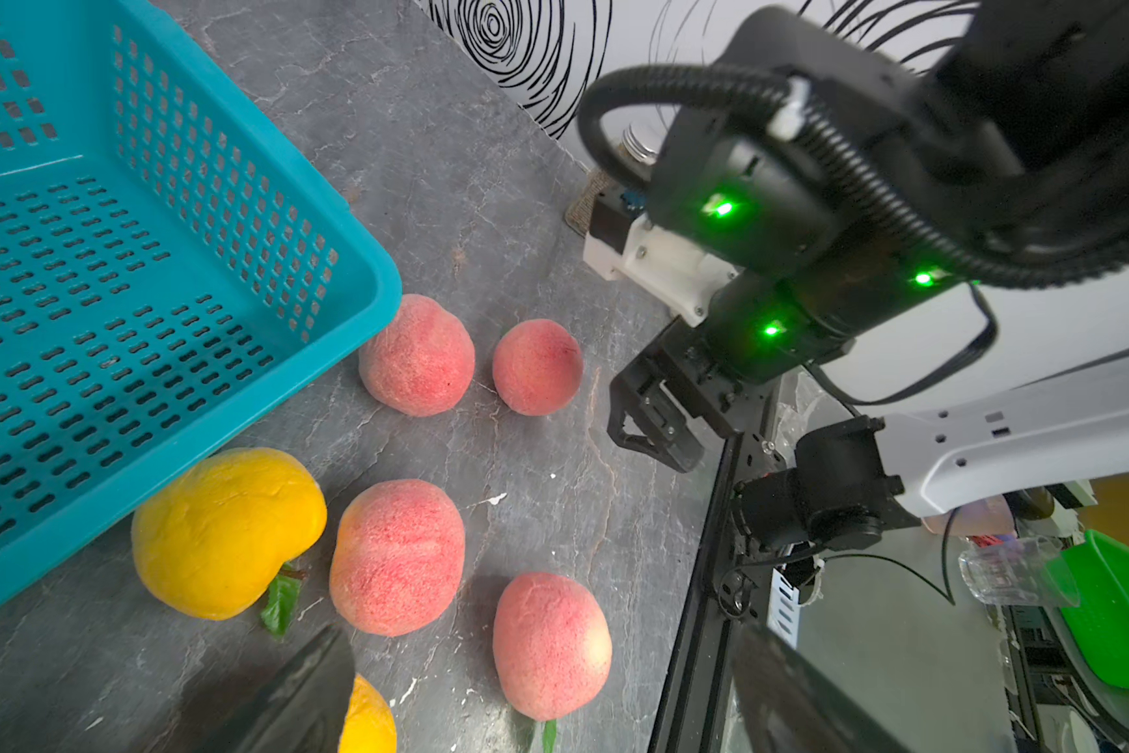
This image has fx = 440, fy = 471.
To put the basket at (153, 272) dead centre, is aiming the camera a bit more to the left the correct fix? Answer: yes
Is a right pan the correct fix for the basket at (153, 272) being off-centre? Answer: no
